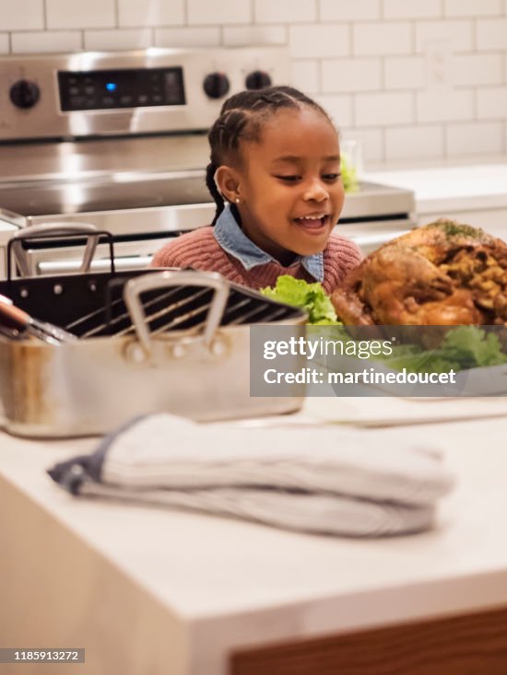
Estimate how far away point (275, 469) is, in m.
1.269
